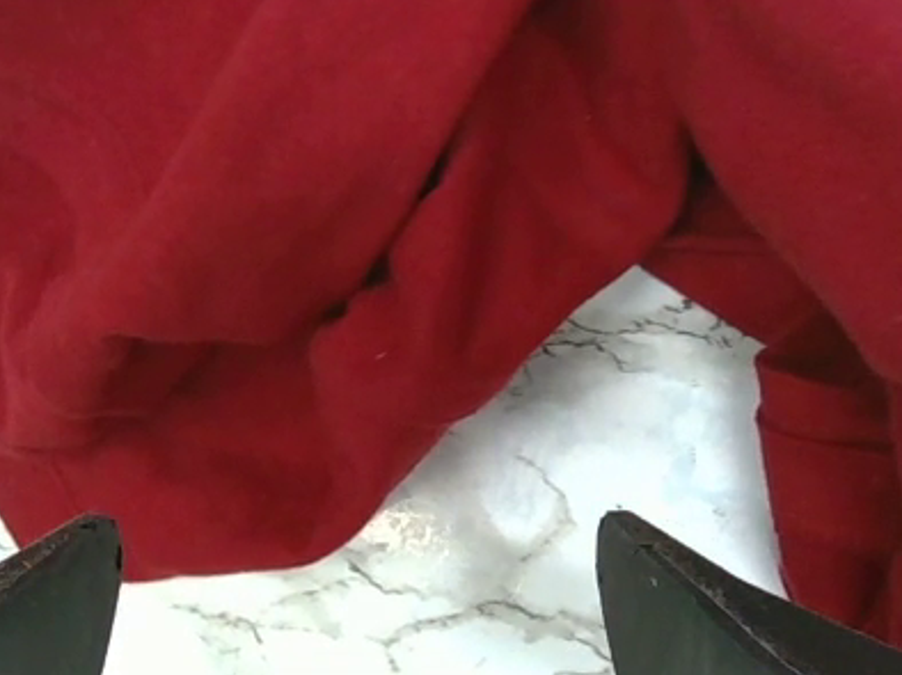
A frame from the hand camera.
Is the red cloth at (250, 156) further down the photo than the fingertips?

No.

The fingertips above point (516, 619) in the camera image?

Yes.

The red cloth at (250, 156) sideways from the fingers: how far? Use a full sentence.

The left/right displacement of the red cloth relative to the tool tip is 2.2 centimetres to the left.

